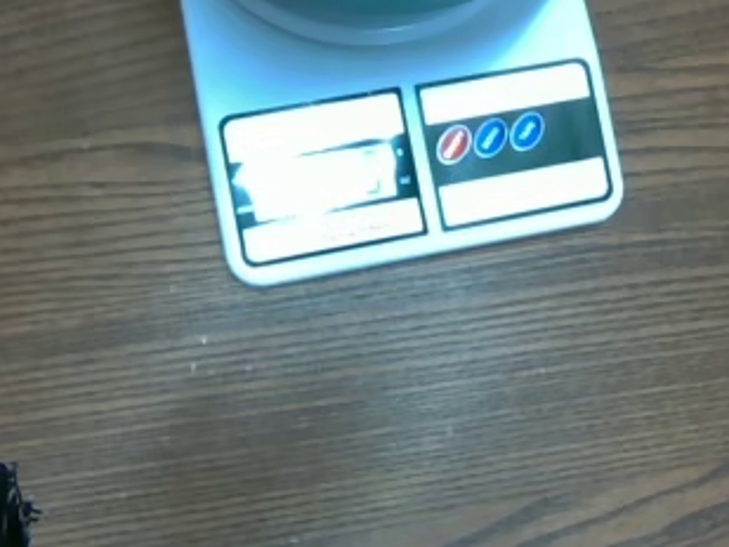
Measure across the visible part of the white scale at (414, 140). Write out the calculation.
Real size: about 15.0 cm
Edges: (197, 88), (588, 20)
Apparent size = sqrt((588 - 197)^2 + (88 - 20)^2) = 397 px
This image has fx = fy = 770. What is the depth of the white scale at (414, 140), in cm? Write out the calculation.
Depth = focal length * real size / apparent size = 770 * 15.0 / 397 = 29.1 cm
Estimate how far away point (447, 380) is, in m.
0.293
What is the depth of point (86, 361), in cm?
28.2
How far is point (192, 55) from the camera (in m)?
0.281
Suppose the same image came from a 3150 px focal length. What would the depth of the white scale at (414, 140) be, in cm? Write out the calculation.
Depth = focal length * real size / apparent size = 3150 * 15.0 / 397 = 119.0 cm
